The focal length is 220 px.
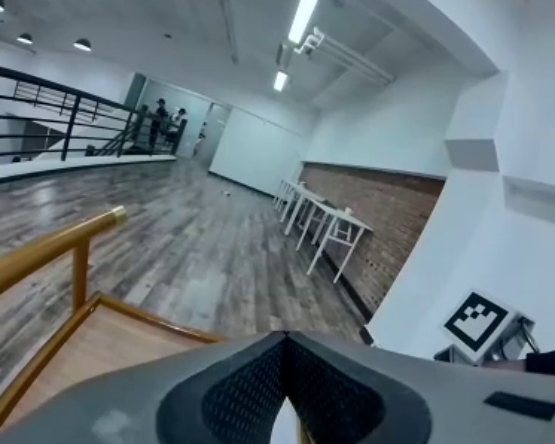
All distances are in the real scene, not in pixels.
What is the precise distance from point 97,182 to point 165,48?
13.440 feet

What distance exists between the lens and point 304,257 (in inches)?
117.07

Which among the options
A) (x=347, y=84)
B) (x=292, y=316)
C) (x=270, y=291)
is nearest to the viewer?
(x=292, y=316)

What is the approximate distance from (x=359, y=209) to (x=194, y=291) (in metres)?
2.20

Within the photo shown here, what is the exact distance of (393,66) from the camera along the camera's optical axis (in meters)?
2.70

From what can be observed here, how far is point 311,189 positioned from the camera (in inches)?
193.07

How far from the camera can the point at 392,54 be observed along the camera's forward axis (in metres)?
2.50

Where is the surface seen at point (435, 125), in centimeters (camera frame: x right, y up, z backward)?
(143.7, 88.3, -172.3)

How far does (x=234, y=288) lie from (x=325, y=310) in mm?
818

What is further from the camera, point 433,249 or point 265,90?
point 265,90

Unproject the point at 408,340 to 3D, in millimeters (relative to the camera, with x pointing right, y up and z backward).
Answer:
(843, -767, -1239)

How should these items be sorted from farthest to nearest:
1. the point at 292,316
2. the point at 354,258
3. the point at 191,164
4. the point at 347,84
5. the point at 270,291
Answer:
the point at 191,164, the point at 347,84, the point at 354,258, the point at 270,291, the point at 292,316

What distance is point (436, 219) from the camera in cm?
138.2

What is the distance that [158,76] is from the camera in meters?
4.47

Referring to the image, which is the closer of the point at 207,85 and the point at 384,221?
the point at 384,221

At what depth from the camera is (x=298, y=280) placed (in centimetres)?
224.5

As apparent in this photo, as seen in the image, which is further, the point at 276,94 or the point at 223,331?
the point at 276,94

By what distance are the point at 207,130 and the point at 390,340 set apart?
18.463 feet

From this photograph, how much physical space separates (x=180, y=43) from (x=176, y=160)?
9.466 ft

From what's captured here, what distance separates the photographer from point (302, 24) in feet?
7.77

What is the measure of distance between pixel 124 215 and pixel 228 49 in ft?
19.65

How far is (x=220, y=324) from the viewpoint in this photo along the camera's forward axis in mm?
1267

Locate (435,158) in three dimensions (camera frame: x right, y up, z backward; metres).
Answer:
(1.326, 0.536, -1.637)
